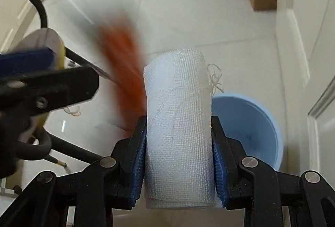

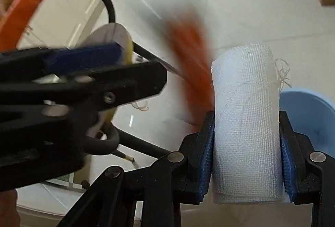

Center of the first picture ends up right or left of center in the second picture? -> right
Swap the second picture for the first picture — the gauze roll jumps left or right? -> left
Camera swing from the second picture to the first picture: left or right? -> right
